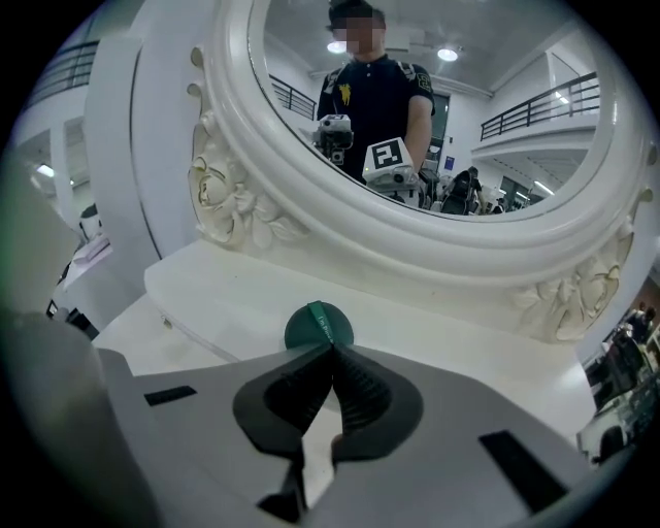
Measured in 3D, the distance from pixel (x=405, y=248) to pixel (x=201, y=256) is twenty-nine centimetres.
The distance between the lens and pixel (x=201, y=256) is twenty-one centimetres.
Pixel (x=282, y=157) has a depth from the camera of eleven centimetres.
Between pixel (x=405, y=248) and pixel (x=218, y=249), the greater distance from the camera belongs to pixel (x=218, y=249).
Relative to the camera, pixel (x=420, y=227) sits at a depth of eleven centimetres.
